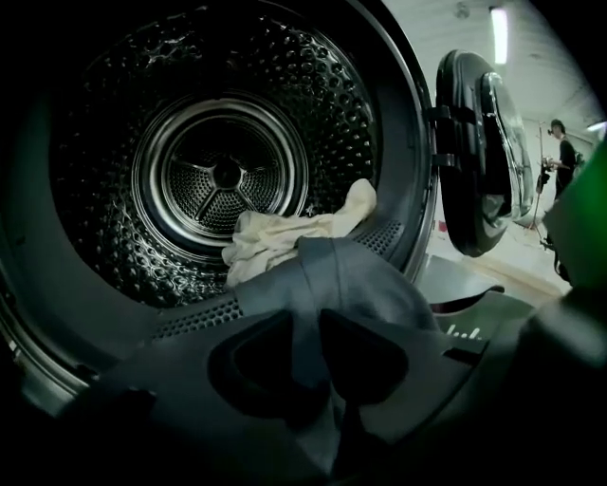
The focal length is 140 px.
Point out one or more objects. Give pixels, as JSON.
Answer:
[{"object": "dark grey garment", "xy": [351, 275]}]

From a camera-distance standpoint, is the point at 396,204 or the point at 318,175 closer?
the point at 396,204

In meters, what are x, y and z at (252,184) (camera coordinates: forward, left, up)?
(0.467, 0.181, 0.201)

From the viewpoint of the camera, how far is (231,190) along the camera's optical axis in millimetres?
436

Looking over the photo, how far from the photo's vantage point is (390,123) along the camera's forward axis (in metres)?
0.16

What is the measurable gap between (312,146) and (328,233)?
1.368 ft

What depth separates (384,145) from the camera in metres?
0.19

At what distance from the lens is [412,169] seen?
6.25 inches

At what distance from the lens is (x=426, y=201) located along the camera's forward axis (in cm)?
17.6

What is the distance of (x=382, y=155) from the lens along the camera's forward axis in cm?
20.0

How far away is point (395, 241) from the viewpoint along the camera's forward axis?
0.16 metres

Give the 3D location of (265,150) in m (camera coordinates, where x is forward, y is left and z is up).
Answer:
(0.455, 0.141, 0.329)

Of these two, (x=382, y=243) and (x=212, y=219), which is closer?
(x=382, y=243)

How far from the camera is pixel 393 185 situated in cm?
19.0

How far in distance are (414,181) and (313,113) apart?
384 millimetres

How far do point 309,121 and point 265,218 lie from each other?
1.252ft

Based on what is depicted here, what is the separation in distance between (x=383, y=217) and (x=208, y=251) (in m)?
0.49
